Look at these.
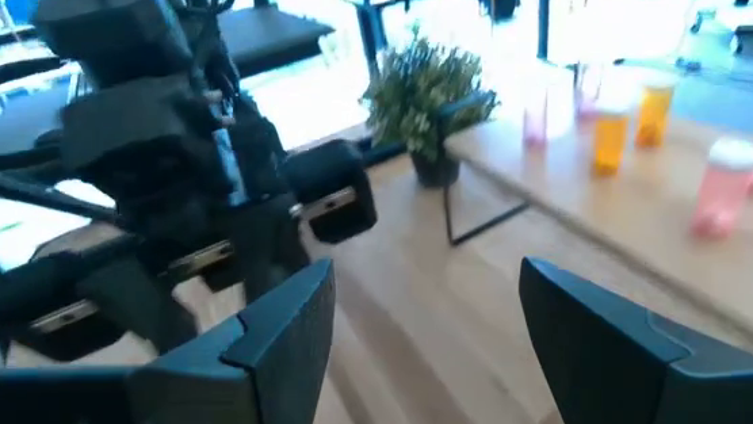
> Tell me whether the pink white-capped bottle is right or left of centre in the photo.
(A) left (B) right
B
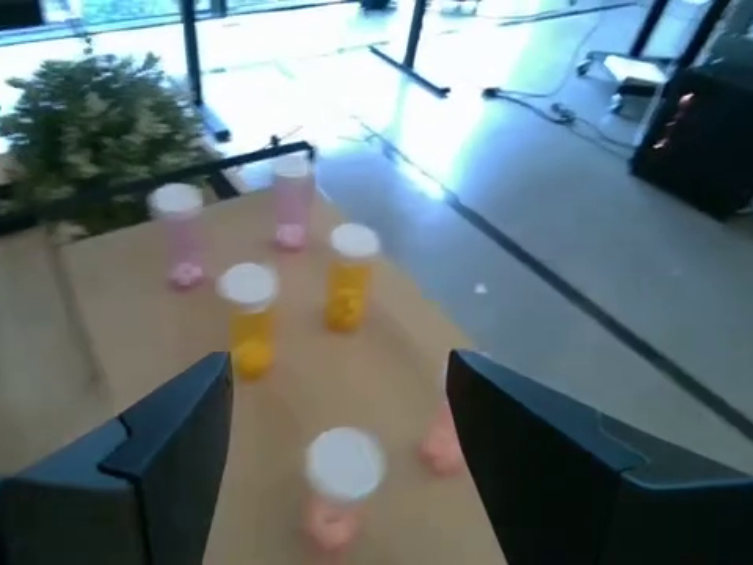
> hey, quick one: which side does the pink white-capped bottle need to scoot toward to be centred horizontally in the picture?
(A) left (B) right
B
